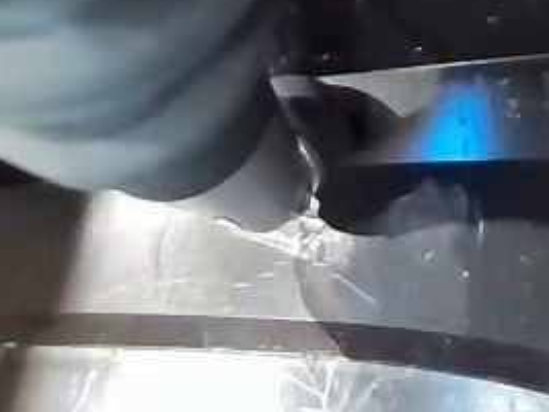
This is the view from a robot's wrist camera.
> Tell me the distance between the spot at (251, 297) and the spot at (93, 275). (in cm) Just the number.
4.1
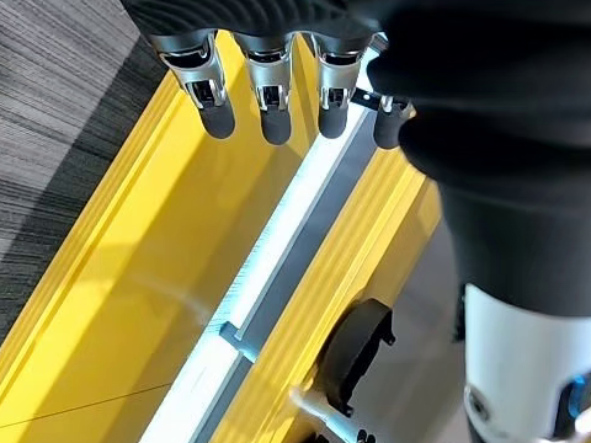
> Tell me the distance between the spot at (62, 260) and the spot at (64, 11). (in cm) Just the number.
29.7
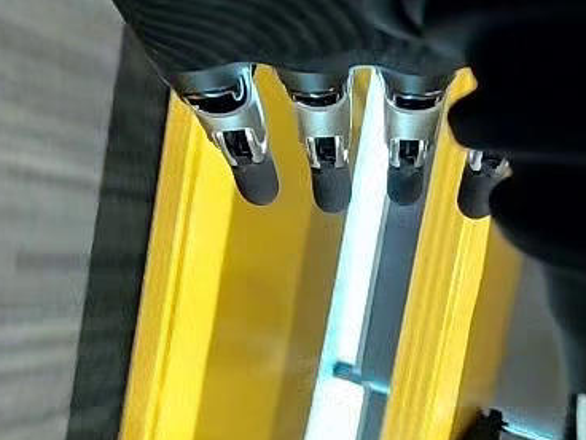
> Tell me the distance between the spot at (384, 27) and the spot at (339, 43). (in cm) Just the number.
1.7
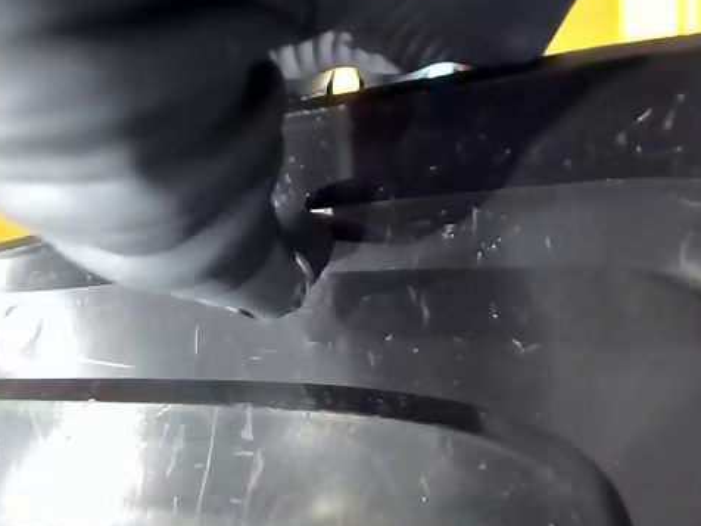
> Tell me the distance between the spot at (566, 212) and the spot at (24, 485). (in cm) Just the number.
18.6
